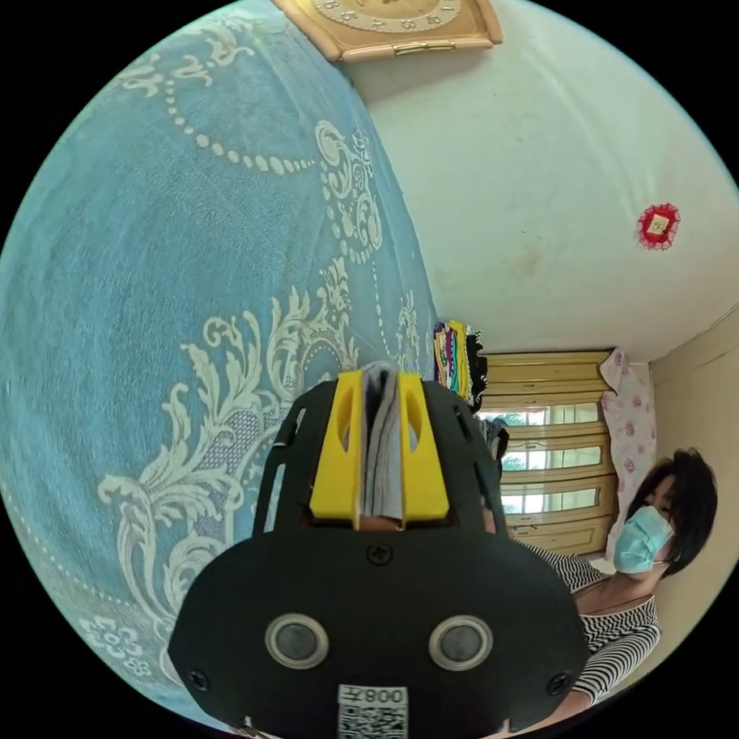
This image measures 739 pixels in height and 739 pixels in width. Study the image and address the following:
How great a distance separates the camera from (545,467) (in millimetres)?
1248

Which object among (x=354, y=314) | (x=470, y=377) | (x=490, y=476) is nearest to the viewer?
(x=490, y=476)

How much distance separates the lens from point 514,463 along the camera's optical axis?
4.452 ft

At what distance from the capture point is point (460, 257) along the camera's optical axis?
0.743 metres

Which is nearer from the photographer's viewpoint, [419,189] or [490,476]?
[490,476]

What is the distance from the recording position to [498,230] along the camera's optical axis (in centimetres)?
58.4

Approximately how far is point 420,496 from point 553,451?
73.32 inches

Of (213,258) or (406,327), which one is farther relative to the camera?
(406,327)

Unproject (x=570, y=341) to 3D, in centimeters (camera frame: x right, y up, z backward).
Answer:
(144.7, 22.6, -124.1)

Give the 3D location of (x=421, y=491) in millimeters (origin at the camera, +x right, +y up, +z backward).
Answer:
(16, -38, -64)

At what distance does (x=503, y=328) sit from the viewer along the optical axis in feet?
4.087

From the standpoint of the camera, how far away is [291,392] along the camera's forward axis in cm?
15.9

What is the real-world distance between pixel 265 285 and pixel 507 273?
96.5 centimetres

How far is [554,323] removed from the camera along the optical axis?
3.525 feet

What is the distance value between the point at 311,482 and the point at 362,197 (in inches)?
14.29

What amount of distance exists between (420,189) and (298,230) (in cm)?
53.2

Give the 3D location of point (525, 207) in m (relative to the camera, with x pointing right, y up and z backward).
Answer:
(0.451, 0.486, -0.469)

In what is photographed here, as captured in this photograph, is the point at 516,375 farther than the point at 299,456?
Yes

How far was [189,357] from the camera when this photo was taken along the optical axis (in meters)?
0.090

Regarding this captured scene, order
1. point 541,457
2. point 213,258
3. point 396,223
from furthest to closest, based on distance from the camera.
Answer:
point 541,457, point 396,223, point 213,258

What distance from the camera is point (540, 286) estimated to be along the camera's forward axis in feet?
2.643

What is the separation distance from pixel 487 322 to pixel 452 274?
520 mm

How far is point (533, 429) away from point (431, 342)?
118.3 centimetres
